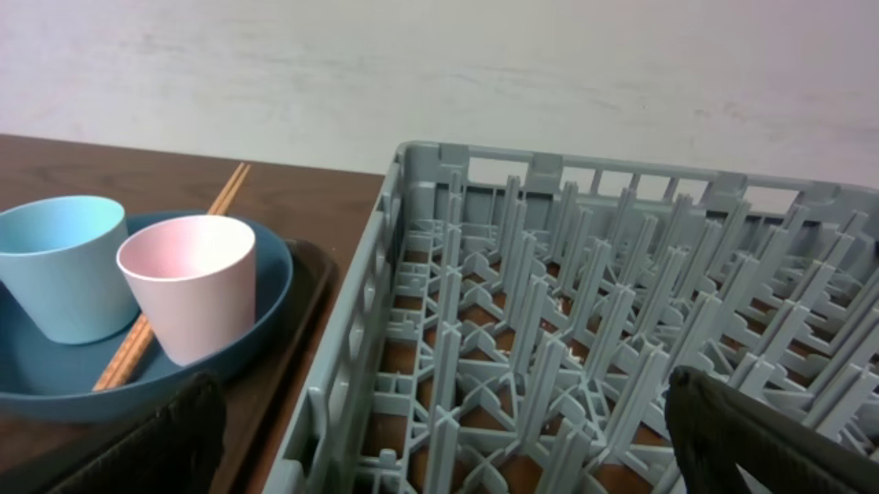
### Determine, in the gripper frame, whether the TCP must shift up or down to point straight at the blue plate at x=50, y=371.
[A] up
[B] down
B

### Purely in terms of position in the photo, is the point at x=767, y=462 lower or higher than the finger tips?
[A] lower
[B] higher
A

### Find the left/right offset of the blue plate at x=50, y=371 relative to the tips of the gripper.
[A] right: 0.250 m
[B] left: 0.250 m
B

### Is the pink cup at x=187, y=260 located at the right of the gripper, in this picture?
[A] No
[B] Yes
A

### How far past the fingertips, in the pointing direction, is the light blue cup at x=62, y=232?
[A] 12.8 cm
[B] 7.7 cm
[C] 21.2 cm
C

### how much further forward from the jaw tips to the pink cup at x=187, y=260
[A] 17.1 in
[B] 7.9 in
B

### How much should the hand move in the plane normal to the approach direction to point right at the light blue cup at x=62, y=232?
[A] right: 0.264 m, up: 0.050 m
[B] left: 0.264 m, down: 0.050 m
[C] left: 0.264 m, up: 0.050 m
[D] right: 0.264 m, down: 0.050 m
B

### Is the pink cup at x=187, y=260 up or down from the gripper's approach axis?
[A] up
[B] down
B

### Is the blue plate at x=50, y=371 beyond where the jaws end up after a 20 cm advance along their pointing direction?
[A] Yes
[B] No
B

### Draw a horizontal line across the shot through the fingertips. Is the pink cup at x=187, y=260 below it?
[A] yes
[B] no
B

